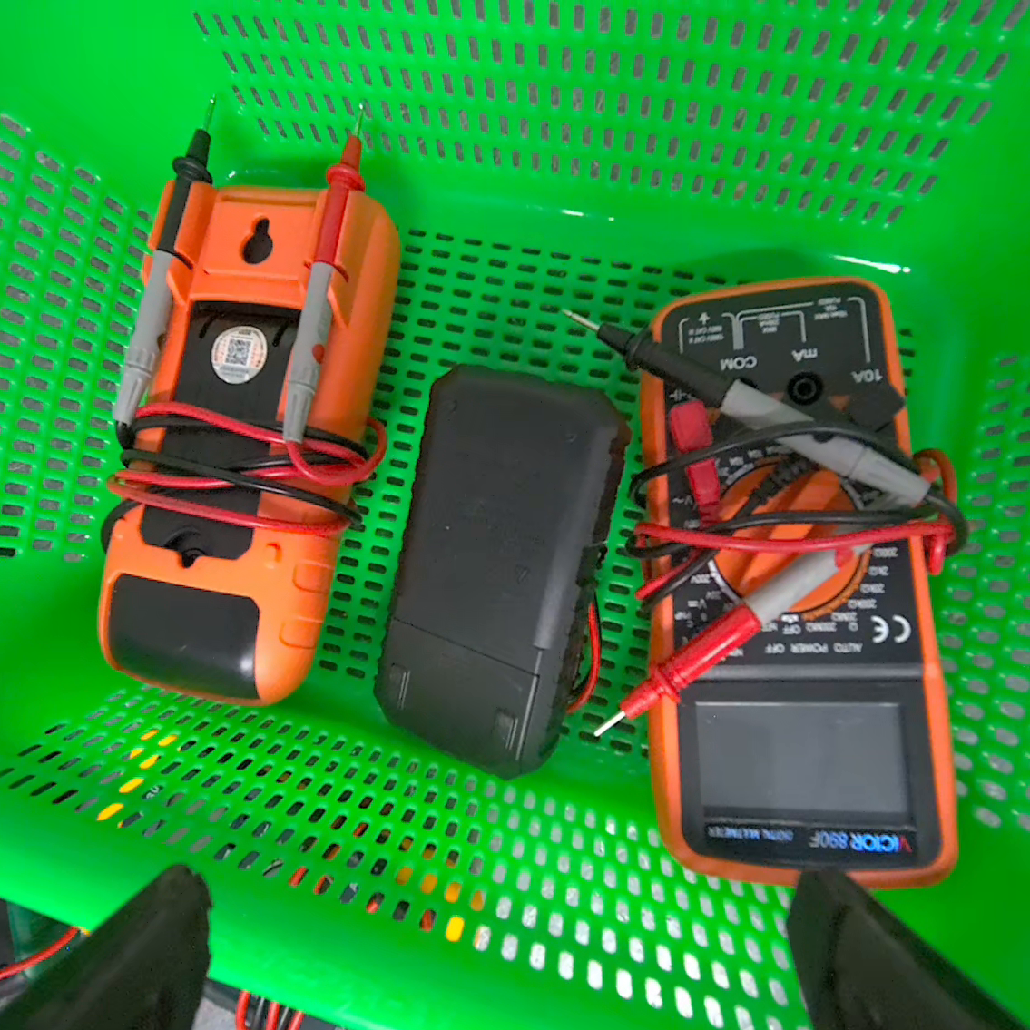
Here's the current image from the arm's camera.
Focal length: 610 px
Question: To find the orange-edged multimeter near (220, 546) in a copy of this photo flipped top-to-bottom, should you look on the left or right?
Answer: left

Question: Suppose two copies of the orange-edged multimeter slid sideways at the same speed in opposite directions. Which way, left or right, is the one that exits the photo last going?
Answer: right

